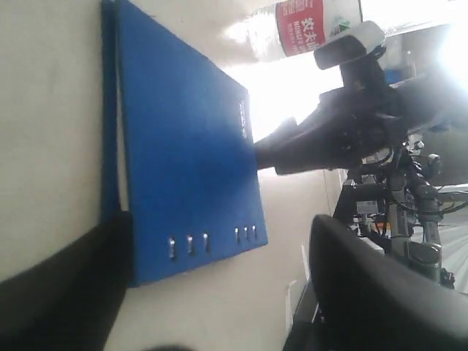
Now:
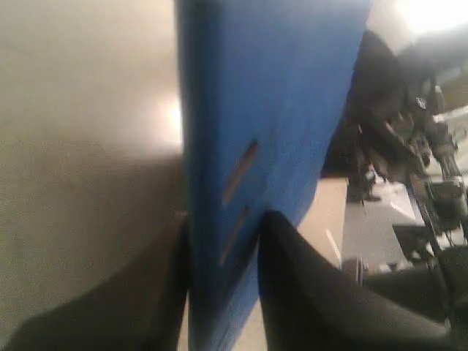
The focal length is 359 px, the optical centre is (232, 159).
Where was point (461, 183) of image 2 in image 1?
[439, 249]
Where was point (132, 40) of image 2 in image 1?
out of view
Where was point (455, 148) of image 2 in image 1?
[440, 217]
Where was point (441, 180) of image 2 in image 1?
[420, 241]
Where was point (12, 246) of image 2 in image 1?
[49, 72]
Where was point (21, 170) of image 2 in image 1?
[72, 22]
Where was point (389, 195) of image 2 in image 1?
hidden
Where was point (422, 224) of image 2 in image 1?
hidden
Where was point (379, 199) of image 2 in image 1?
hidden
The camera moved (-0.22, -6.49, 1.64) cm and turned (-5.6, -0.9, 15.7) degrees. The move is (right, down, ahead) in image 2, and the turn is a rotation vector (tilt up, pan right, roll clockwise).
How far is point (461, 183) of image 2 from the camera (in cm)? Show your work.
In image 1: (439, 249)
Lens distortion: small
With the camera's turn undone = (439, 249) rotated by (5.6, 0.9, -15.7) degrees = (456, 154)
Disparity in y = 154 − 183 = -29 px
Pixels from centre = 154 − 159 = -5 px
Depth = (focal length × move down − pixels from centre × move ahead) / disparity = (359 × (-6.49) − (-5) × 1.64) / (-29) = (-2329.91 − (-8.2)) / (-29) = -2321.71 / (-29) = 80.1 cm
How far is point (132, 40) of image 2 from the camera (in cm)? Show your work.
In image 1: out of view, so can't triangulate
Depth by eye ≈ 25.7 cm
